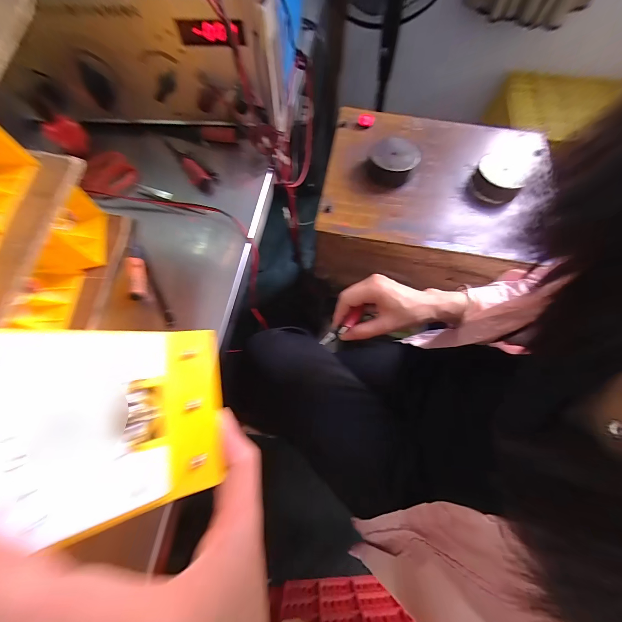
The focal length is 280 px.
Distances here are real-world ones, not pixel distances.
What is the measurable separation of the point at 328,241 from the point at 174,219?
0.26 metres

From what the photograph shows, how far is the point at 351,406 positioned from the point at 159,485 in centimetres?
33.7

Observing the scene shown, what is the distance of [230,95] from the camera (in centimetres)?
36.8

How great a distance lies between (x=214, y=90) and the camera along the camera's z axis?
377mm

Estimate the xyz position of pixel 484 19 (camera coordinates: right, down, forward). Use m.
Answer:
(0.583, -0.979, 0.942)

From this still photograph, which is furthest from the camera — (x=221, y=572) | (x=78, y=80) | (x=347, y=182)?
(x=347, y=182)

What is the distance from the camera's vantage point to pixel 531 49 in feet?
3.14

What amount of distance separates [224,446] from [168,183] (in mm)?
402

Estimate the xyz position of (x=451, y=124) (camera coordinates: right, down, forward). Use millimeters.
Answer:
(306, -406, 610)

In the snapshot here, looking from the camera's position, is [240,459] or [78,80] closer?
[240,459]

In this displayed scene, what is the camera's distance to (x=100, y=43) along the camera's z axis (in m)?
0.34

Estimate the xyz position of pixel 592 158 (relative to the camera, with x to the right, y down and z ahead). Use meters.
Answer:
(1.028, -0.558, 1.024)

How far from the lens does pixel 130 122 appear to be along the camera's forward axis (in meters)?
0.44

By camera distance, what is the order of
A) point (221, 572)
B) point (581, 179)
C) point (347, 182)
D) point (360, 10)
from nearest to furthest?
point (221, 572)
point (347, 182)
point (360, 10)
point (581, 179)

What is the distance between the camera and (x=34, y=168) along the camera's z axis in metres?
0.27

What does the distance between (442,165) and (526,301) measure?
0.42 meters

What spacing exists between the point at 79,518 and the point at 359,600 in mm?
909

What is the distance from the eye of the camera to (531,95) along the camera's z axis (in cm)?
102.8

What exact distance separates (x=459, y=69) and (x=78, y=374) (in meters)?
1.42

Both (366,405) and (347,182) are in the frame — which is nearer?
(366,405)

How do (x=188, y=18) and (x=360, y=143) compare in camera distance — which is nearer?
(x=188, y=18)

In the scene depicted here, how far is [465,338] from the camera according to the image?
1.199 ft

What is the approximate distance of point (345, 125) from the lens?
60.7 centimetres
